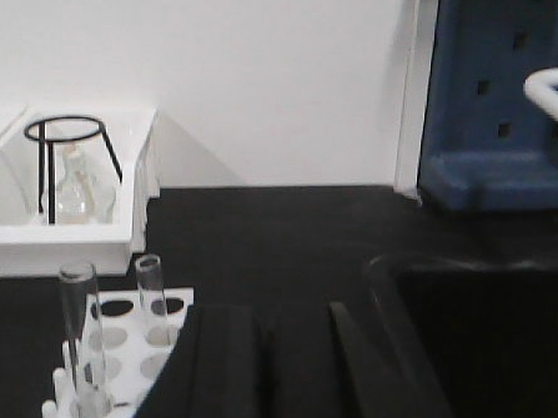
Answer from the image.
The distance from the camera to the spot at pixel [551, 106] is 550 millimetres.
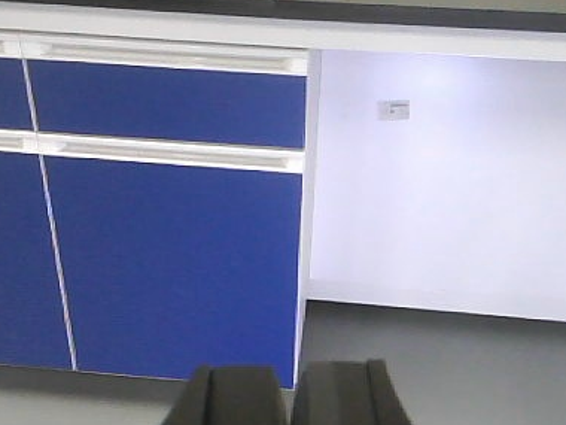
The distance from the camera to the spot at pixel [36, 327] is 1258 millimetres.
